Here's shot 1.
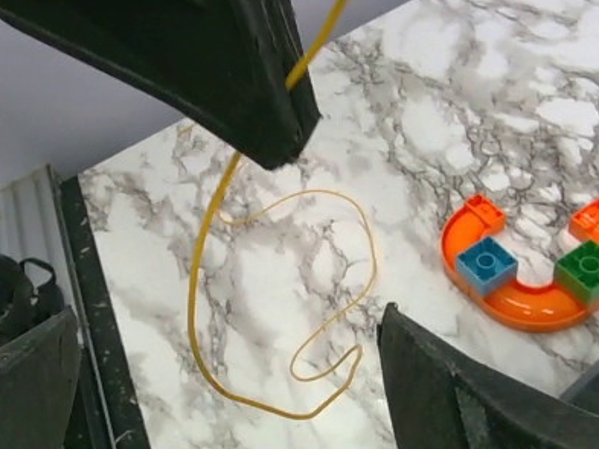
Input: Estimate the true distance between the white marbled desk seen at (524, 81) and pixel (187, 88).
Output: roughly 54.0 centimeters
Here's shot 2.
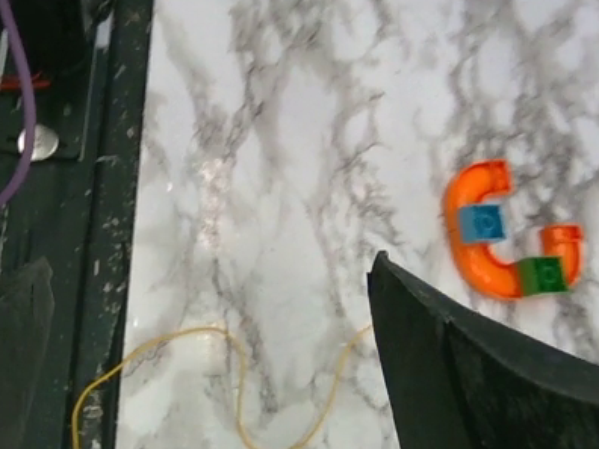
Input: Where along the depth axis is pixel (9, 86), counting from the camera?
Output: roughly 45.4 centimeters
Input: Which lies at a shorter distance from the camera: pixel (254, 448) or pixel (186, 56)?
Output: pixel (254, 448)
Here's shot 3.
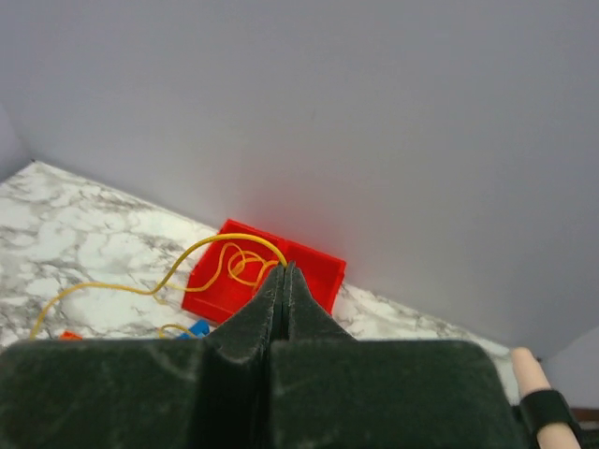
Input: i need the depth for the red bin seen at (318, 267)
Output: roughly 69.5 centimeters
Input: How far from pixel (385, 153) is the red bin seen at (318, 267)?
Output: roughly 26.4 centimeters
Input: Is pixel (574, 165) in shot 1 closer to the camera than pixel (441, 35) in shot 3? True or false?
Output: false
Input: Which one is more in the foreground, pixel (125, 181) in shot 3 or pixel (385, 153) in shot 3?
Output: pixel (385, 153) in shot 3
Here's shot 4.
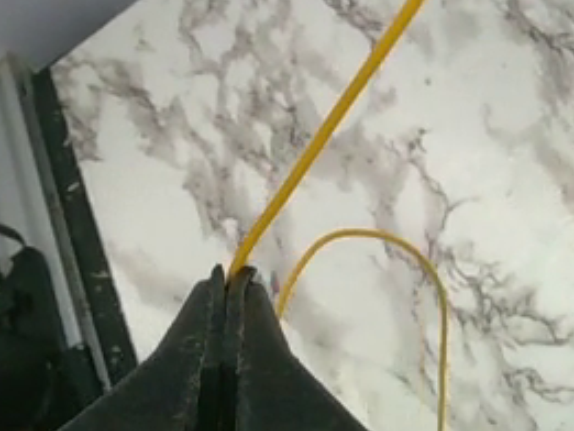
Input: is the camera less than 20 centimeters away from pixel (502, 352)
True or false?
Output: false
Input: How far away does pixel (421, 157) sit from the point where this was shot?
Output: roughly 49.6 centimeters
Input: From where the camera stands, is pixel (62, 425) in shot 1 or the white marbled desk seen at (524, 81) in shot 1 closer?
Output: pixel (62, 425) in shot 1
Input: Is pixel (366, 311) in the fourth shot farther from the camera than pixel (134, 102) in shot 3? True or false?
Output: false
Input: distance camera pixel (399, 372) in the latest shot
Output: roughly 45.4 centimeters
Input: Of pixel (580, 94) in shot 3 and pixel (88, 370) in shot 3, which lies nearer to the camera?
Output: pixel (88, 370) in shot 3
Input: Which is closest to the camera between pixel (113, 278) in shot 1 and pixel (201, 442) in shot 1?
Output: pixel (201, 442) in shot 1
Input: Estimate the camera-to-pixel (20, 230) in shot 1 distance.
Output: roughly 65.8 centimeters
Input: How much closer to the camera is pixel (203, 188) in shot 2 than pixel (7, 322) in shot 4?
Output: 8.1 centimeters
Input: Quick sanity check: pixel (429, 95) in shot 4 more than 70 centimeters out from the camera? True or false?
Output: false
